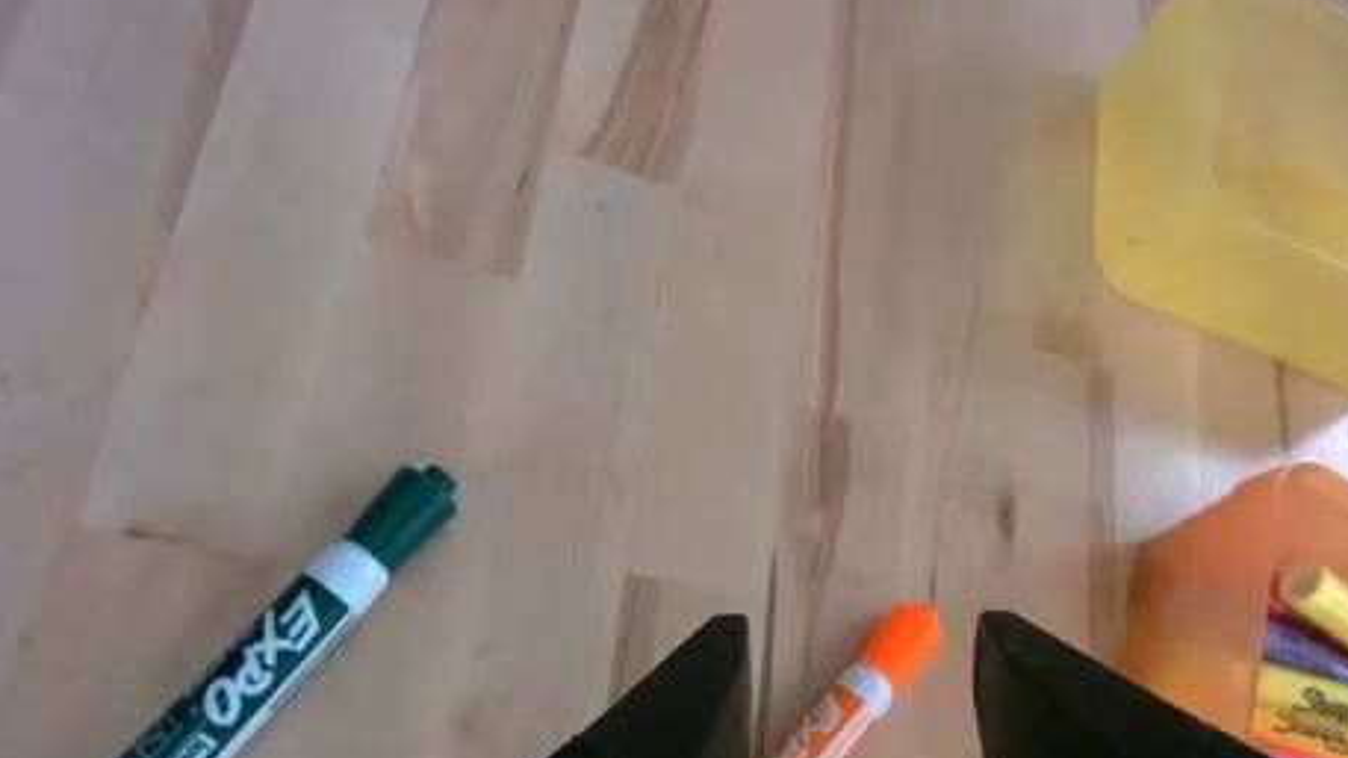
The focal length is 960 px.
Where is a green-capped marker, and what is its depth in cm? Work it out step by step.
Location: (237, 685)
Edge pixels: (221, 656), (276, 710)
Apparent size = sqrt((276 - 221)^2 + (710 - 656)^2) = 77 px
True size ≈ 1.7 cm
Depth = focal length * true size / apparent size = 960 * 1.7 / 77 = 21.2 cm
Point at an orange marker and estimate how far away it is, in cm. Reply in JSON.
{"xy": [827, 727], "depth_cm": 28.0}
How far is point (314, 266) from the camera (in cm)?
25.7
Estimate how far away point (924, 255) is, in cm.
34.6
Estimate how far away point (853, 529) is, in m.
0.30
